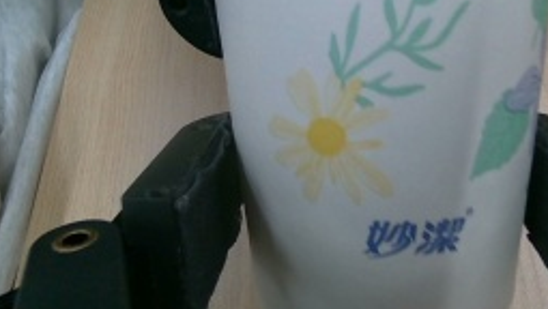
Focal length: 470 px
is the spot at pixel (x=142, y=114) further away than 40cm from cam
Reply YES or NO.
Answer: NO
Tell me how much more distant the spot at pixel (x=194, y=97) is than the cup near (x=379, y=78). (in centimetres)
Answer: 14.3cm
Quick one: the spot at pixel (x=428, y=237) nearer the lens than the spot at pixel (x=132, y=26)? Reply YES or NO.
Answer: YES
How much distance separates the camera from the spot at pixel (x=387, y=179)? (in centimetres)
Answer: 6.7cm
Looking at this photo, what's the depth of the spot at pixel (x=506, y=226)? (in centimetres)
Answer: 7.4cm
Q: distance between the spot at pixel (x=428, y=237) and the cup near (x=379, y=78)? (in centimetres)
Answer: 2.7cm
